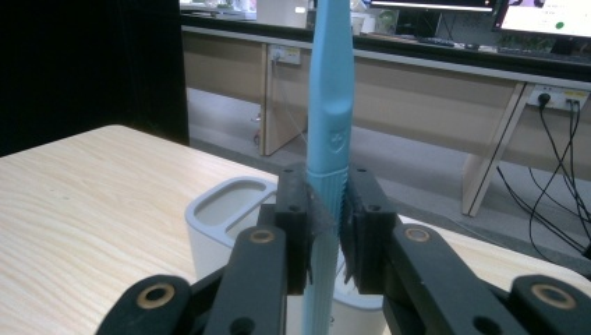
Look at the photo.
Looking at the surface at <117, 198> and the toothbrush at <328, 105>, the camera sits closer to the toothbrush at <328, 105>.
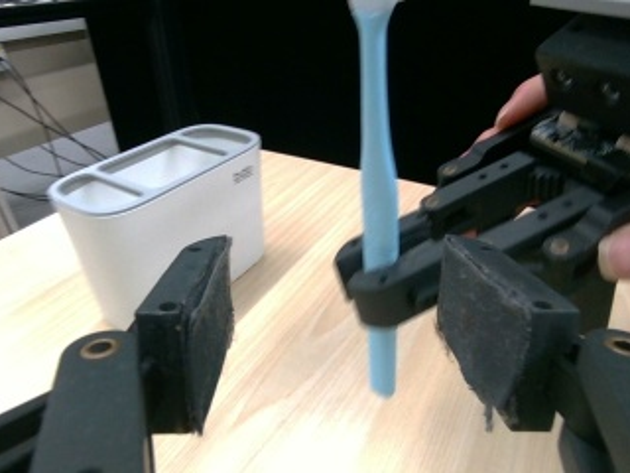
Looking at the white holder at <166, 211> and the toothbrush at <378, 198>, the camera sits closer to the toothbrush.
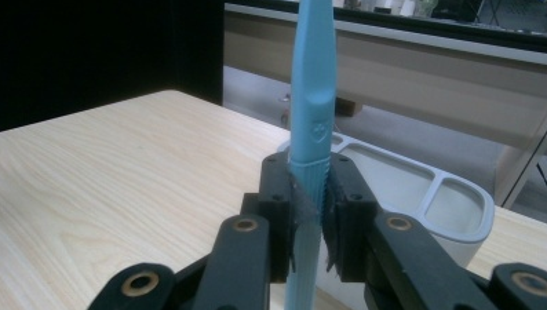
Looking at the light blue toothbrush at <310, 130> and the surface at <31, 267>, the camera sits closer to the light blue toothbrush at <310, 130>.
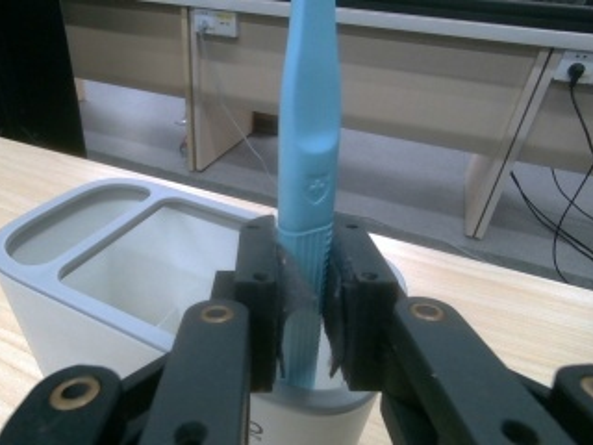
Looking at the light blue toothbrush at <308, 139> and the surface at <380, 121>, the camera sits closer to the light blue toothbrush at <308, 139>.
